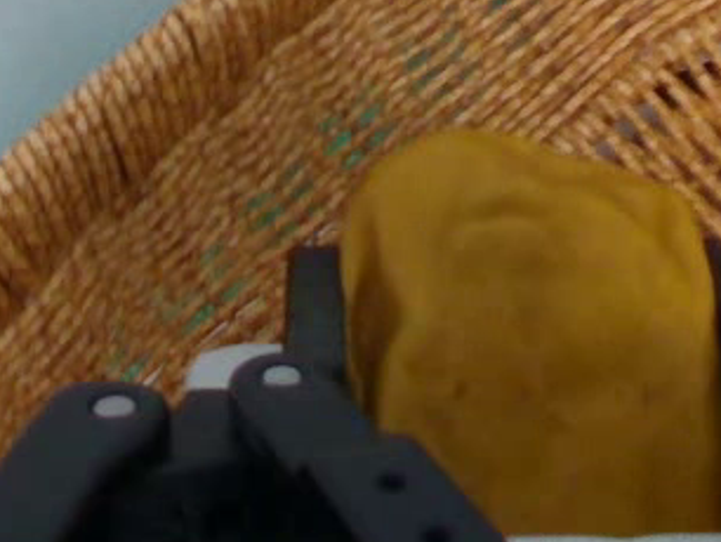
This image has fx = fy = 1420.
nearer the camera, pixel (262, 3) or pixel (474, 203):
Pixel (474, 203)
nearer the camera, the brown potato located at (536, 328) or pixel (201, 175):
The brown potato located at (536, 328)
nearer the camera, pixel (474, 420) or pixel (149, 281):
Pixel (474, 420)
pixel (373, 316) range from camera:
173 millimetres
straight-line distance the brown potato located at (536, 328) to pixel (474, 420):
13 millimetres
